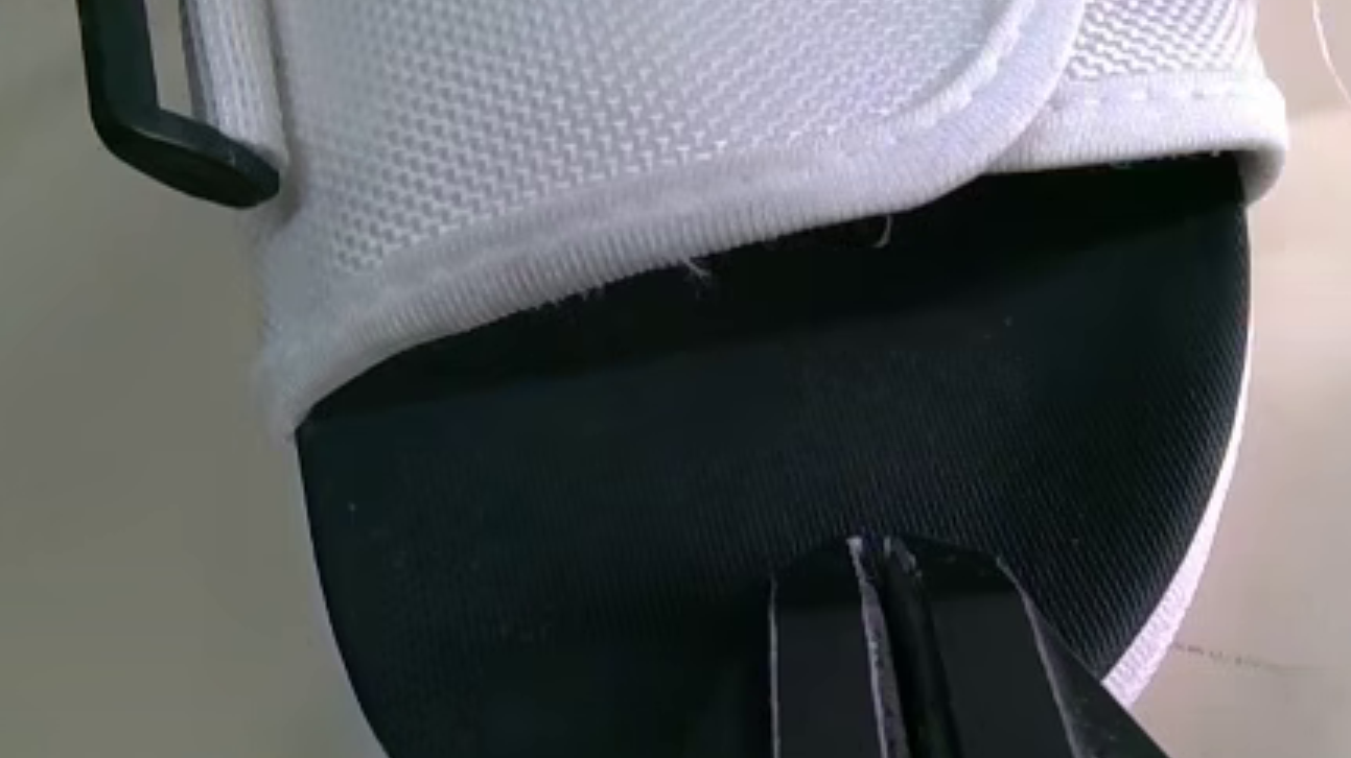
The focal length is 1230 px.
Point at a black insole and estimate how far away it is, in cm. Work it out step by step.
Position in the image: (565, 493)
Edges: (352, 677), (1238, 391)
Size in pixels = √((1238 − 352)² + (677 − 391)²) = 931 px
Real size ≈ 8.0 cm
Depth = focal length × real size / size in pixels = 1230 × 8.0 / 931 = 10.6 cm
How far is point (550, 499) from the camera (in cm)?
10.7
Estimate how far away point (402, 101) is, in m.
0.101
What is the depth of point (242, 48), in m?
0.103
